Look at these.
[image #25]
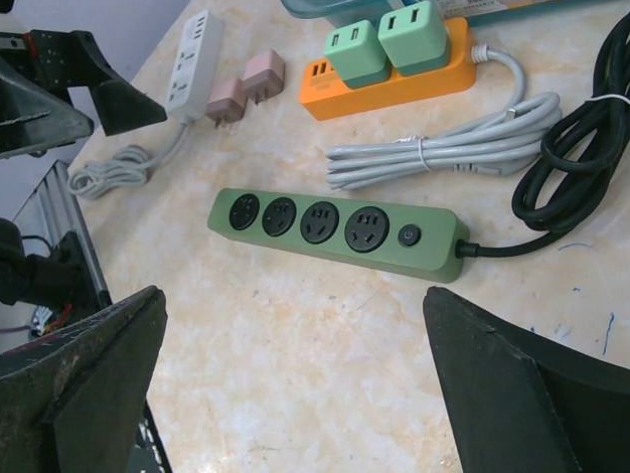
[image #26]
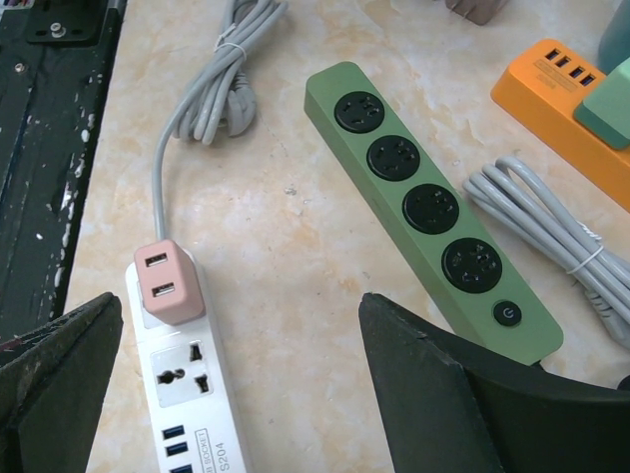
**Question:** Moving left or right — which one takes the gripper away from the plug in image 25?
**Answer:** left

